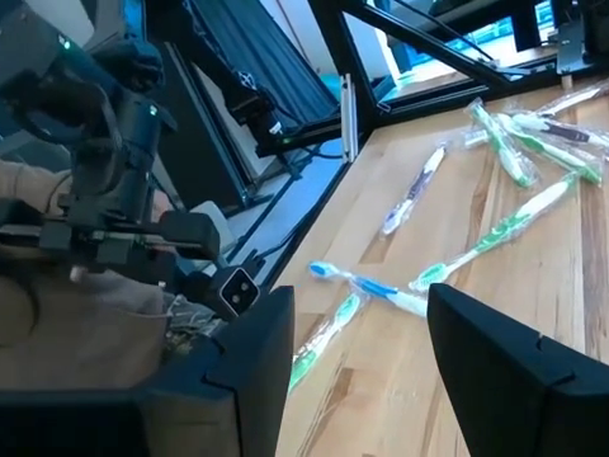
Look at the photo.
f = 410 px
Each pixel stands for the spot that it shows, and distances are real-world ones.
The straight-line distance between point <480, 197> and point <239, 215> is two thousand four hundred two millimetres.
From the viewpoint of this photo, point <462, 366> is eighty-three millimetres away.
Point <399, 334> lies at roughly three hundred forty millimetres from the camera.
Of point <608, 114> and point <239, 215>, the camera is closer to point <608, 114>.
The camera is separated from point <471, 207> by four hundred twenty-seven millimetres.
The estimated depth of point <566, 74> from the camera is five hundred twenty-one millimetres.
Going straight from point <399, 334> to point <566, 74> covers four hundred thirty-six millimetres.
